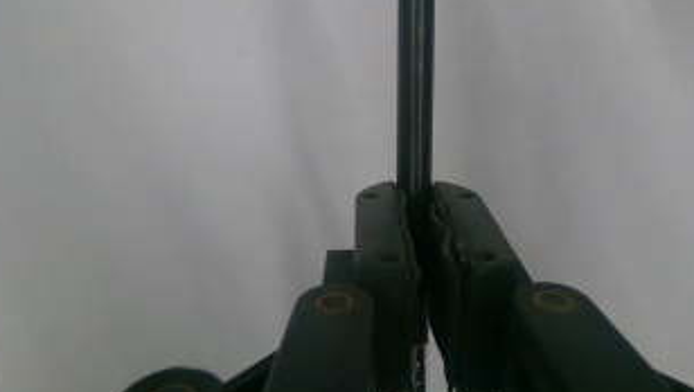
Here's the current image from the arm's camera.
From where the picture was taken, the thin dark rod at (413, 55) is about 83 mm away.
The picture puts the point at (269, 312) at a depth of 163 mm.
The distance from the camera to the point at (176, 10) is 155 mm.
